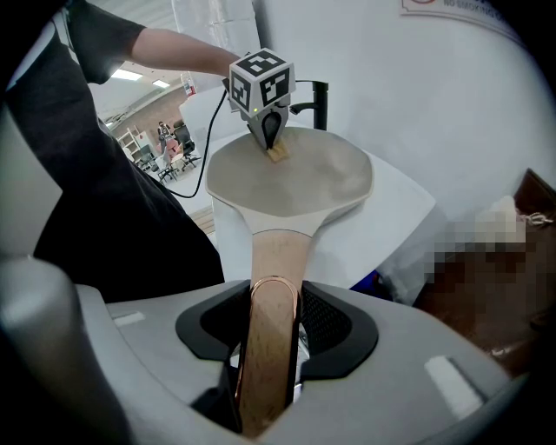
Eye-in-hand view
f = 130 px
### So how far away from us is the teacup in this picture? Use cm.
I'd need a view that shows the teacup, and this one doesn't.

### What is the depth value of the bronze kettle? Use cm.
I can't find the bronze kettle in this picture.

